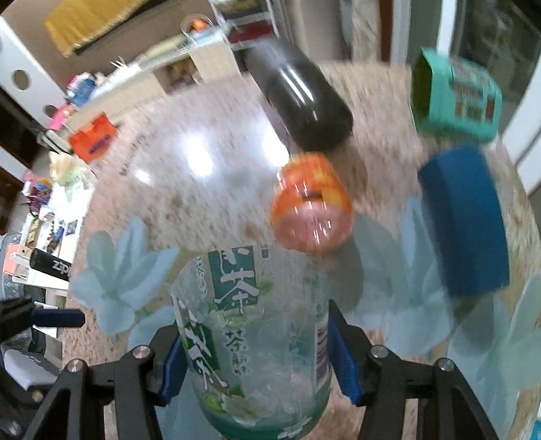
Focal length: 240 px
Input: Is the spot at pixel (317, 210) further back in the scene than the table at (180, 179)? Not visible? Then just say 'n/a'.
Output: No
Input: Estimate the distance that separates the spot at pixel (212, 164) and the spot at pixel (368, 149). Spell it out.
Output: Nineteen centimetres
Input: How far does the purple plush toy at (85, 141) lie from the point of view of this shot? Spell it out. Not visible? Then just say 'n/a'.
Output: n/a
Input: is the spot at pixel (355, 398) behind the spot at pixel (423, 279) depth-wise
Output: No
